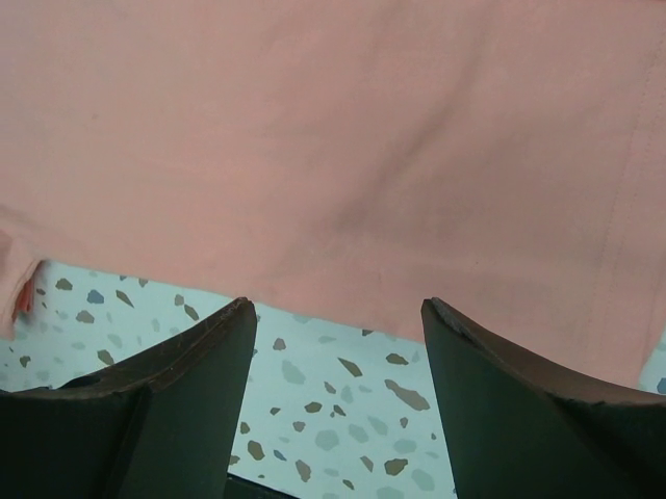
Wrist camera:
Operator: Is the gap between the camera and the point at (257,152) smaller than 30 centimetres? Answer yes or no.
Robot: yes
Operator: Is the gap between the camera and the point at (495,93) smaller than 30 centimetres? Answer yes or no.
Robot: yes
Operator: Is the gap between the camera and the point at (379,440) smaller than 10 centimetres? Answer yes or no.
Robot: no
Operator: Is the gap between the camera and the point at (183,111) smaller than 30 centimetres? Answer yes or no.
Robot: yes
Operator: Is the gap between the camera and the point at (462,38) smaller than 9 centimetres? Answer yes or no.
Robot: no
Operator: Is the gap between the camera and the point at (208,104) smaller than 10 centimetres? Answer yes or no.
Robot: no
